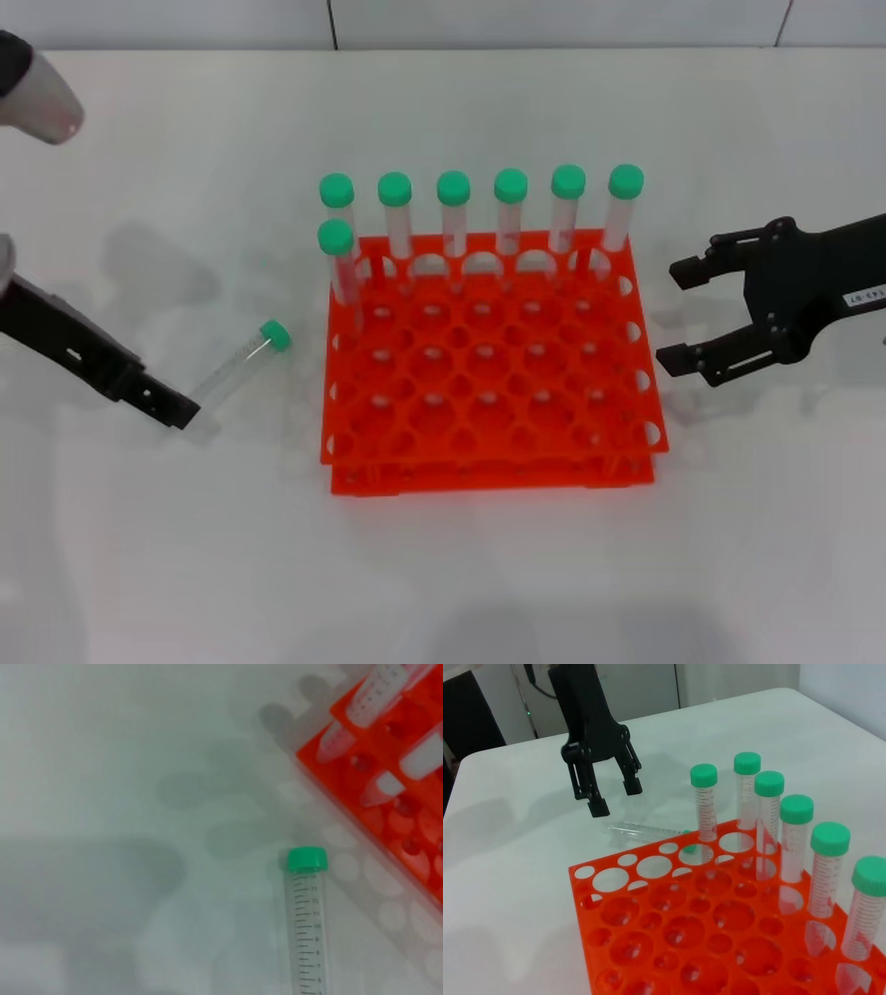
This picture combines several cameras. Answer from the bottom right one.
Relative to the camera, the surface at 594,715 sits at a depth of 0.412 m.
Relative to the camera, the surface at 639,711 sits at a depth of 2.098 m.
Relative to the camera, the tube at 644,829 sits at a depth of 0.489 m.
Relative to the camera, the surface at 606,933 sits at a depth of 0.304 m.
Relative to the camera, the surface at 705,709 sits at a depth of 0.763 m.
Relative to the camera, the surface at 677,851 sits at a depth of 0.354 m.
